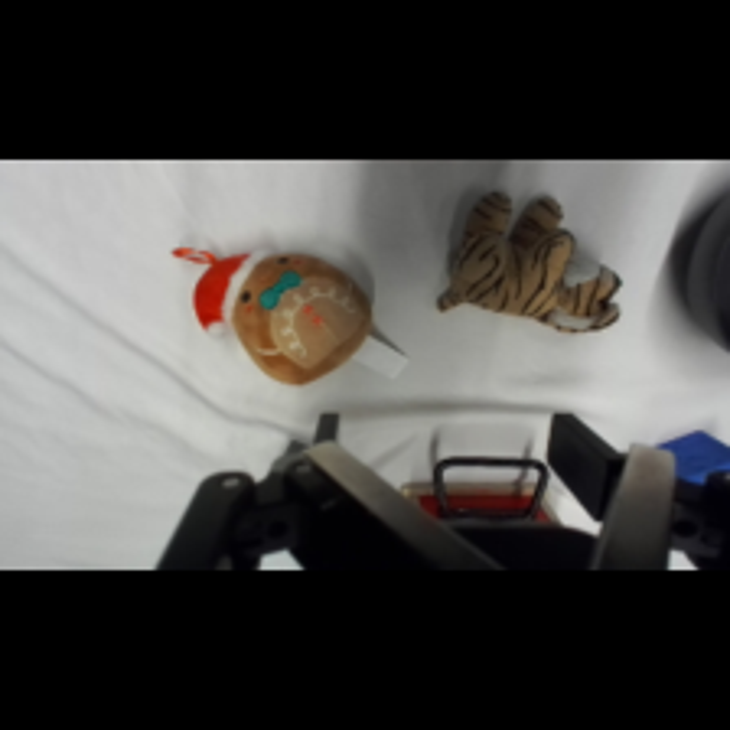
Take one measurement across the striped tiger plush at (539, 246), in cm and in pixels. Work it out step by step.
Actual span ~ 9.5 cm
Endpoints: (528, 315), (548, 199)
Span in the image = sqrt((548 - 528)**2 + (315 - 199)**2) = 118 px
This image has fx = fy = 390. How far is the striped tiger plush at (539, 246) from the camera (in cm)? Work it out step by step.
Distance = focal length * actual span / span in the image = 390 * 9.5 / 118 = 31.4 cm
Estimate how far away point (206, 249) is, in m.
0.342
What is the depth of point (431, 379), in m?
0.381
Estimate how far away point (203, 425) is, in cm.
39.3
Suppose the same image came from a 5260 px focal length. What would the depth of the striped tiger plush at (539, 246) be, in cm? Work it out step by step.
Distance = focal length * actual span / span in the image = 5260 * 9.5 / 118 = 423.5 cm
